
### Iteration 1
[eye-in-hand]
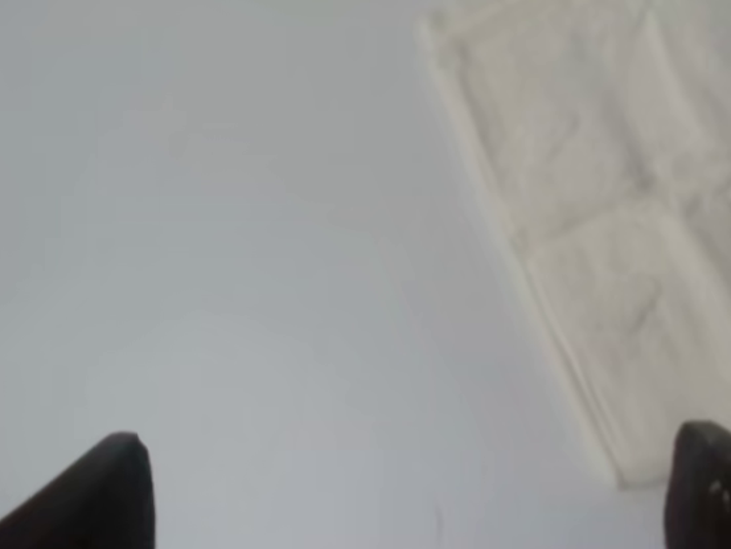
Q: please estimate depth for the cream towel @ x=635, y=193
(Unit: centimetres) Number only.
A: 35.9
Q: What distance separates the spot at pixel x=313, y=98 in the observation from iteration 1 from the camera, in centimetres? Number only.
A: 40.9

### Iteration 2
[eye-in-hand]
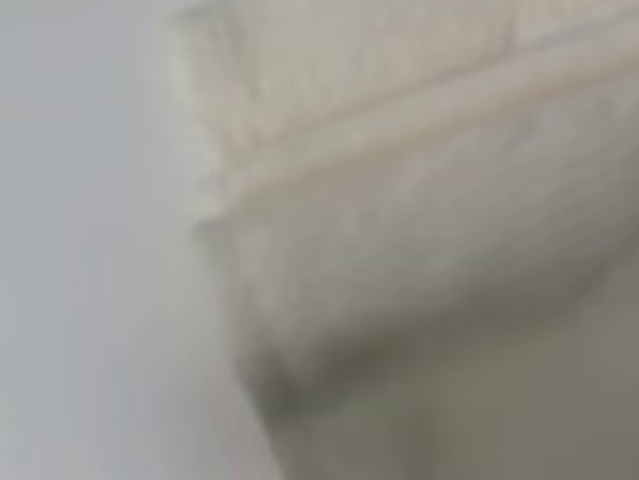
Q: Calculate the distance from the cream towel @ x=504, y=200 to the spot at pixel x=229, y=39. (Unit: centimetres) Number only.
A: 4.1

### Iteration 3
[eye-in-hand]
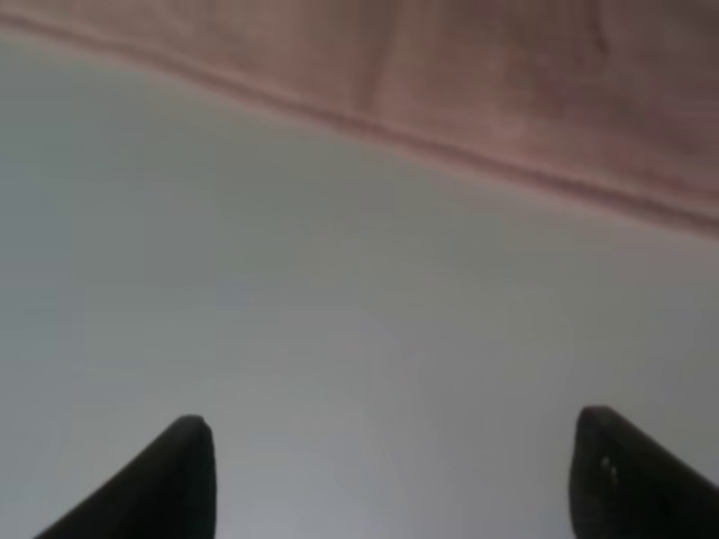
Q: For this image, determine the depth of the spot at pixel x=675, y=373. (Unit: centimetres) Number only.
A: 20.1
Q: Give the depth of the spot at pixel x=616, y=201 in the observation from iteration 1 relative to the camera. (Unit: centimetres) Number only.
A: 36.1

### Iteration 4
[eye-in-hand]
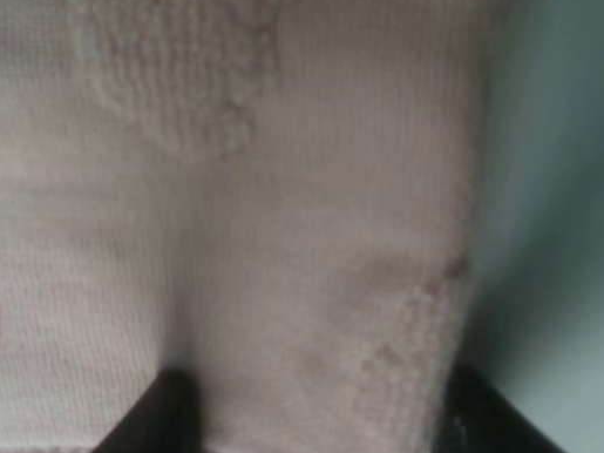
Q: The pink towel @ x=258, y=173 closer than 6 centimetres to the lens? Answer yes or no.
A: No.
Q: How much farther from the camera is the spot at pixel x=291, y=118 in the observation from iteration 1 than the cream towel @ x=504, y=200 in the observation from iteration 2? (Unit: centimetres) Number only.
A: 25.8
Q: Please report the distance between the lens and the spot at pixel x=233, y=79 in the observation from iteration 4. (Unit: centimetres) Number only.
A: 9.5
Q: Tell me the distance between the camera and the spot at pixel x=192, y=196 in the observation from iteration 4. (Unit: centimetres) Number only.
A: 10.4
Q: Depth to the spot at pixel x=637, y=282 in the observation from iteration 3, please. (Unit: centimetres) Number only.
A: 19.7
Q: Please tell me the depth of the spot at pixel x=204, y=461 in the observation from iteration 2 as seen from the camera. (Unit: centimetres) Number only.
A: 15.4
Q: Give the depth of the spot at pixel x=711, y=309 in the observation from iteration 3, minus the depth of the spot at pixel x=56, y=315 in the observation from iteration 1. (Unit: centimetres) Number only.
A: -23.1
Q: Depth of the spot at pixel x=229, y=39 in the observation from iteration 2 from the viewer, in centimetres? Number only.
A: 15.1
